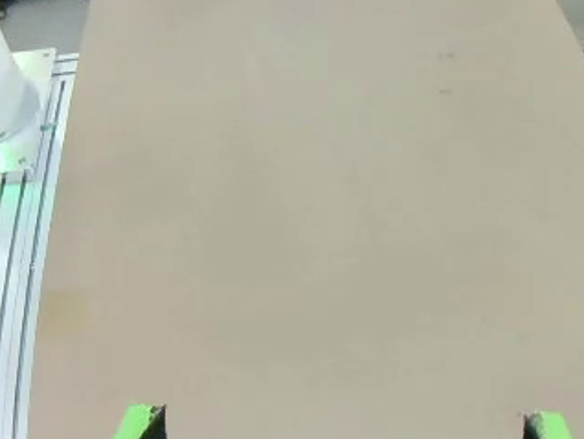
Q1. What's the as-the-crow-flies distance from point (92, 90) to point (50, 267)?
Options: 22.8 cm | 42.7 cm
A1. 22.8 cm

Q2. From the camera, how far is point (572, 98)?
Options: 68.4 cm | 147.2 cm | 31.8 cm | 316.6 cm
A2. 68.4 cm

Q3. Which is the more distant of point (208, 428) and point (92, 90)?
Options: point (92, 90) | point (208, 428)
A3. point (92, 90)

Q4. How far apart are point (349, 118) and point (572, 98) in real space, point to point?
Options: 12.5 cm | 25.6 cm
A4. 25.6 cm

Q5. Depth estimate for point (118, 43), please.
Options: 75.2 cm | 44.0 cm
A5. 75.2 cm

Q6. Can you tell how far point (428, 221) is from the camera?
Options: 23.0 cm | 37.1 cm | 14.3 cm | 59.8 cm
A6. 59.8 cm

Q7. Say how far point (208, 428) is from point (118, 43).
Options: 448.5 cm | 100.7 cm | 47.7 cm | 212.5 cm
A7. 47.7 cm

Q8. How far into the scene is point (349, 118), counting from the camera?
Options: 184.7 cm | 111.4 cm | 67.2 cm
A8. 67.2 cm

